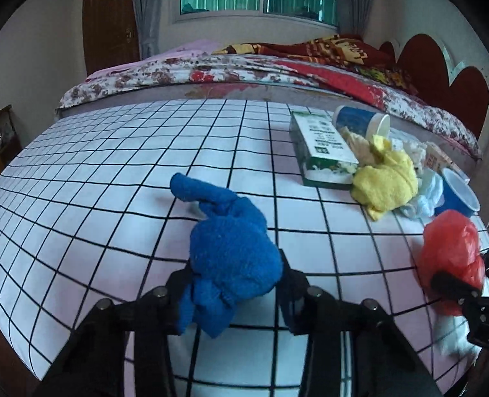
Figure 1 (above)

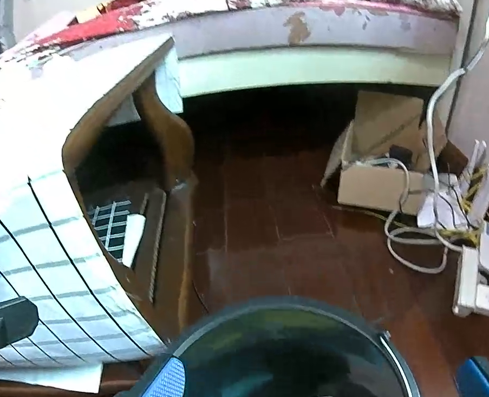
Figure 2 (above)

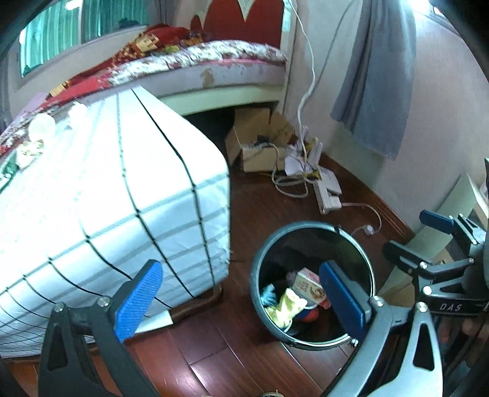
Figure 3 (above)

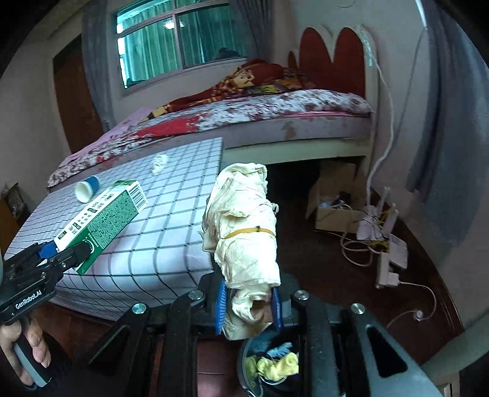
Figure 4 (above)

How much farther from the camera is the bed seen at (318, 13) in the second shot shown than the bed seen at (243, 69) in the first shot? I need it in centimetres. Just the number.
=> 24.8
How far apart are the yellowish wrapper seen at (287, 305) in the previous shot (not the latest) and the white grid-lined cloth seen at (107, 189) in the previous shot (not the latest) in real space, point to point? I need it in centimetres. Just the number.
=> 37.2
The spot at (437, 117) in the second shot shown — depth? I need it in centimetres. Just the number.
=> 72.7
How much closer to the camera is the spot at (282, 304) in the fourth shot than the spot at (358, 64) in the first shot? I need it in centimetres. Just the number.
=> 83.7
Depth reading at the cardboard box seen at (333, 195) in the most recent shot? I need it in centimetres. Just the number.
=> 90.9
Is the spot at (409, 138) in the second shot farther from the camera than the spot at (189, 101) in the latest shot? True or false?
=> false
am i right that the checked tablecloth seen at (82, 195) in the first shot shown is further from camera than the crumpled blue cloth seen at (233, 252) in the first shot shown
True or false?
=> true
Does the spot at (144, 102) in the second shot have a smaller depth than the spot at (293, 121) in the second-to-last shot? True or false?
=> true
